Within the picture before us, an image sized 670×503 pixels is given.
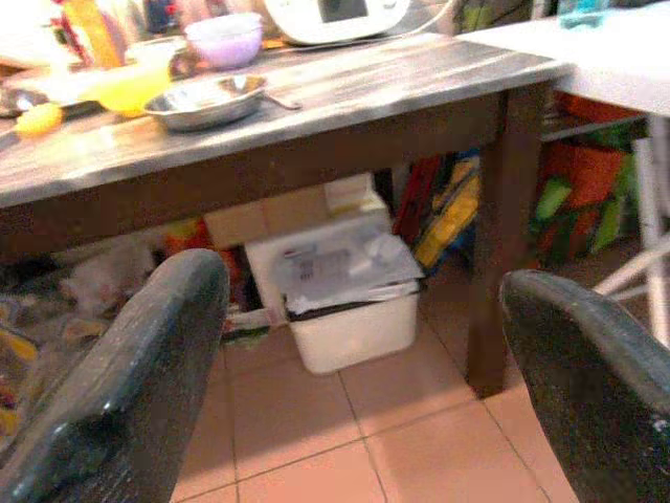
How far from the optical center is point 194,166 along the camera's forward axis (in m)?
0.486

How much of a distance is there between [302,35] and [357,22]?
0.111m

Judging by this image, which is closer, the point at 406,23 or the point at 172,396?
the point at 172,396

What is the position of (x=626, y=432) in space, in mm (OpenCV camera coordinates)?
(42, 26, 62)

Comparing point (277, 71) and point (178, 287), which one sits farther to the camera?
point (277, 71)

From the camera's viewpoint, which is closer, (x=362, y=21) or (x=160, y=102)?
(x=160, y=102)

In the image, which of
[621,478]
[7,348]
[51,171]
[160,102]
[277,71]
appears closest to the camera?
[621,478]

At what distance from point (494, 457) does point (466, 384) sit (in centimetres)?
17.8

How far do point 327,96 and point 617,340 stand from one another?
53.5 cm

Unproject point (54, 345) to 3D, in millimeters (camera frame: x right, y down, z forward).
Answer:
(-644, 210, 951)

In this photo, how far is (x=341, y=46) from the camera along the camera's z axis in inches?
33.26

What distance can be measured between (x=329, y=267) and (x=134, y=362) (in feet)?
3.109

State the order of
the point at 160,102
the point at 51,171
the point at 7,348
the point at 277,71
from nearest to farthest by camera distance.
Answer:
the point at 51,171 < the point at 160,102 < the point at 277,71 < the point at 7,348

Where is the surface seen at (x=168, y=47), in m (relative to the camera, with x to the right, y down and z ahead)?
(-0.317, -0.378, 0.777)

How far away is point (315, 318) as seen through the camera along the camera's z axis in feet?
3.125

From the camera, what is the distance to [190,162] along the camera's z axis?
1.553 ft

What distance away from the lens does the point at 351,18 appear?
819 millimetres

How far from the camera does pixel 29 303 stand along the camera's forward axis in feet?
3.194

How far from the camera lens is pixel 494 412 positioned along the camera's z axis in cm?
93.7

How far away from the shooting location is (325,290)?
3.109ft

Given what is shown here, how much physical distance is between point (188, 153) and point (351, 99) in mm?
209

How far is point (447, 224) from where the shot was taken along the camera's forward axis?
1.034 meters

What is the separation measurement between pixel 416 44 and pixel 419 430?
0.785 m
